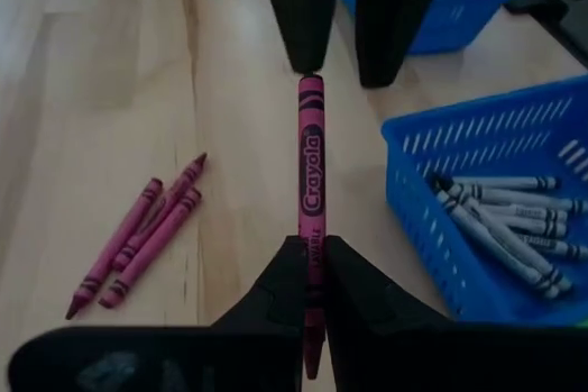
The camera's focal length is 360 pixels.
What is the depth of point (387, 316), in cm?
6.2
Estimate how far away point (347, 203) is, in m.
0.227
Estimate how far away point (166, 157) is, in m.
0.248
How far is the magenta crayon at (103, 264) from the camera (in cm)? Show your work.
Real span ≈ 9.0 cm
Opposite edges: (67, 319), (160, 181)
Span in pixels = √((160 - 67)² + (319 - 181)²) = 166 px
Distance from the camera = focal length · real span / span in pixels = 360 · 9.0 / 166 = 19.5 cm
